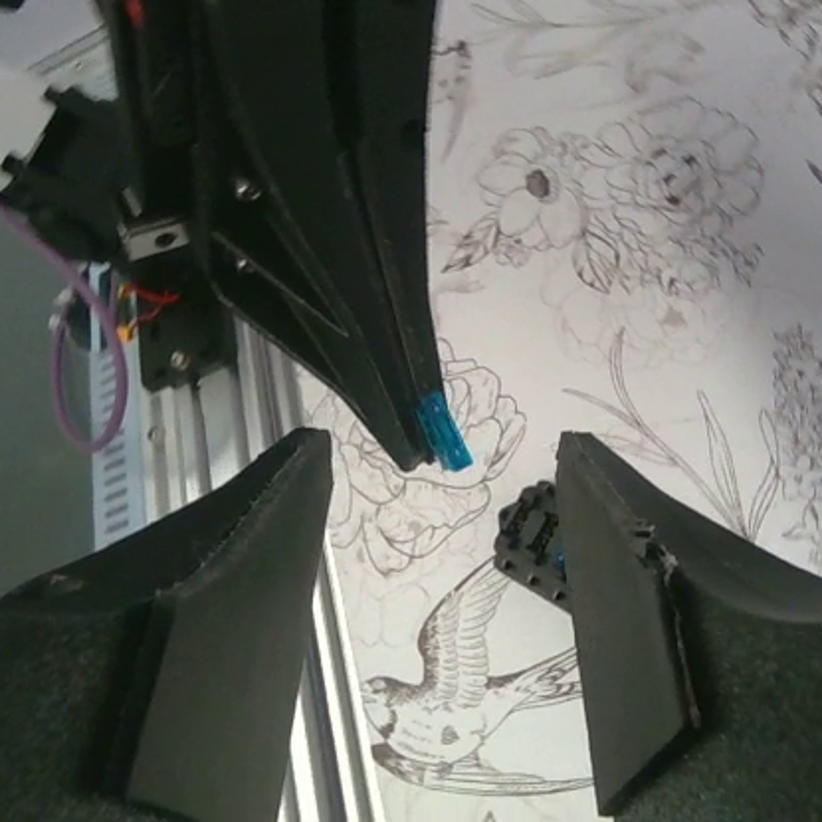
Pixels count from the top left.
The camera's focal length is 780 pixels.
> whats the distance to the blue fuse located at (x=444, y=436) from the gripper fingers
41 mm
